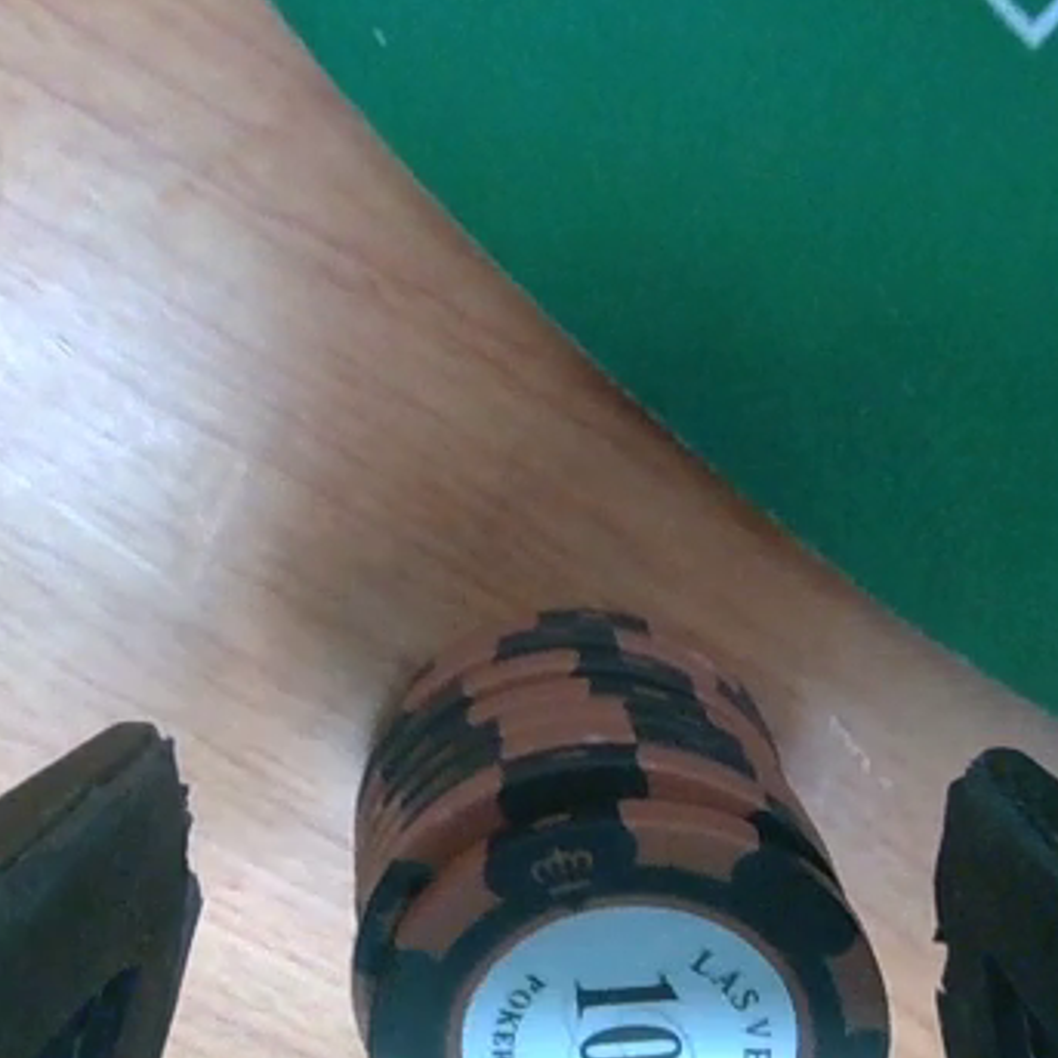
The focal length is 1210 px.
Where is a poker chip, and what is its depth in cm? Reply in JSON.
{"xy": [606, 923], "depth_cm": 8.3}
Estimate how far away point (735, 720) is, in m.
0.104
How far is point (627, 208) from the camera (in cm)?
10.1
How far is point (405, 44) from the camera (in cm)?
9.8
